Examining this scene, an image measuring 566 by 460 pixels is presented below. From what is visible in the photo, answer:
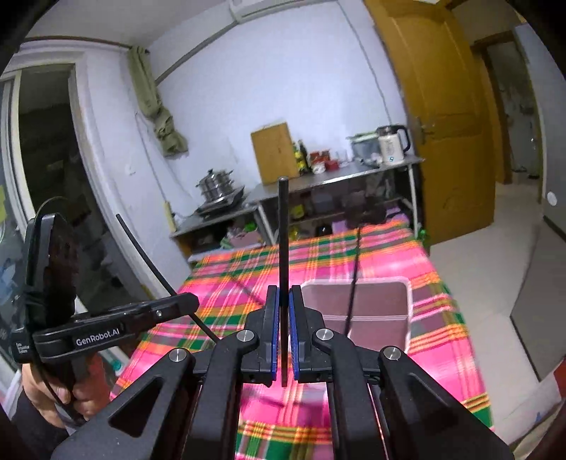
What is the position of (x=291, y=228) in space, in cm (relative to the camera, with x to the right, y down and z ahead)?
(8.3, -7.4, 175.7)

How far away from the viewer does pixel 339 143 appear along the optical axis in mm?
1526

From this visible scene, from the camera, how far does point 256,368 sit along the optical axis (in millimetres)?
67

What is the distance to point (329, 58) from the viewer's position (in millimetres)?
1217

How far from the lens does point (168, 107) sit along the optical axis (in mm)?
1491

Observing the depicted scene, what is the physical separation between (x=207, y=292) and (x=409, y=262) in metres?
0.558

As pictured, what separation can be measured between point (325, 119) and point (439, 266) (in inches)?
53.48

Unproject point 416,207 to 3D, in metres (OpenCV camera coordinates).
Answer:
(0.989, -0.219, 1.357)

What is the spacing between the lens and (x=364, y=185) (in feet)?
4.980

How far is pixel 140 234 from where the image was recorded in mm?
1250

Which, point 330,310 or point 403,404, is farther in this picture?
point 330,310

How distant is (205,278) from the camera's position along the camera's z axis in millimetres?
702

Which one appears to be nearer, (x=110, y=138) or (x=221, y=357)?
(x=221, y=357)

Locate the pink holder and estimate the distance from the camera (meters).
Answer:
(403, 318), 0.205 meters

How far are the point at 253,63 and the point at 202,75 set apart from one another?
1.448ft

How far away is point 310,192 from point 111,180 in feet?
4.698

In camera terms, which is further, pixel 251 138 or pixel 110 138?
pixel 251 138

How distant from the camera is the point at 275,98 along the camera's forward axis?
4.692ft
